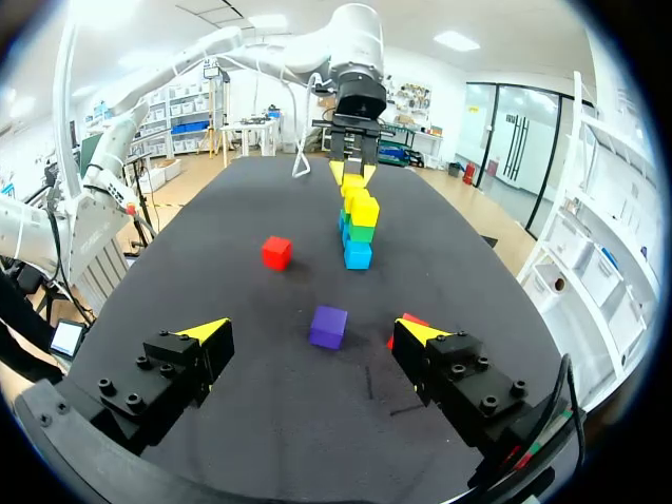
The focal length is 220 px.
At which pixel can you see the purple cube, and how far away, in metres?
(328, 327), 0.193 metres

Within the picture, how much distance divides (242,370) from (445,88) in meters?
5.401

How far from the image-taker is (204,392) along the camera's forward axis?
6.4 cm

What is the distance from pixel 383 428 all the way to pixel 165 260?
0.350 m

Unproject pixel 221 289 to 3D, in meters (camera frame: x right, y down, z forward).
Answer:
(-0.139, 0.047, 0.244)

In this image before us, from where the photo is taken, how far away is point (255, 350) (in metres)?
0.191

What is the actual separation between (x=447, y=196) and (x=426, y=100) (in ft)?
7.813

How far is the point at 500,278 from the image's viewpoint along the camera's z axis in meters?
0.314

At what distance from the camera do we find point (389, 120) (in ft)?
12.696

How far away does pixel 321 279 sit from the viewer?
28.0 centimetres

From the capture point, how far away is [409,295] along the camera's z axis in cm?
27.3

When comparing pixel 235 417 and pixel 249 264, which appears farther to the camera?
pixel 249 264

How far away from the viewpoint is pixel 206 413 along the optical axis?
0.128 metres

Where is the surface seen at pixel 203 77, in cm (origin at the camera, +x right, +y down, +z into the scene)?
(-266.0, -358.9, 288.5)

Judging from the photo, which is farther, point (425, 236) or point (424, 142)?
point (424, 142)

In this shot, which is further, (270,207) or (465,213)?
(465,213)

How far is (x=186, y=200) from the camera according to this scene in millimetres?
2187

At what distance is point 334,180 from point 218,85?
4.749m
